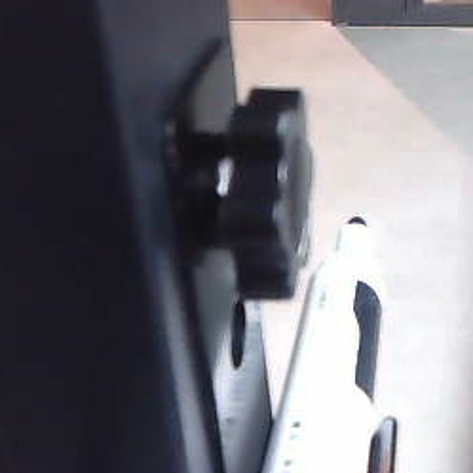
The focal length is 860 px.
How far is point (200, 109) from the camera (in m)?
0.09
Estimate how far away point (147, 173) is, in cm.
7.9
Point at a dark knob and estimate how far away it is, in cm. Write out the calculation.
Position in the image: (266, 200)
Edges: (258, 298), (270, 89)
Apparent span = √((270 - 258)² + (298 - 89)²) = 209 px
Real span ≈ 2.3 cm
Depth = focal length · real span / apparent span = 860 · 2.3 / 209 = 9.5 cm
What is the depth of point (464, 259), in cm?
164.4
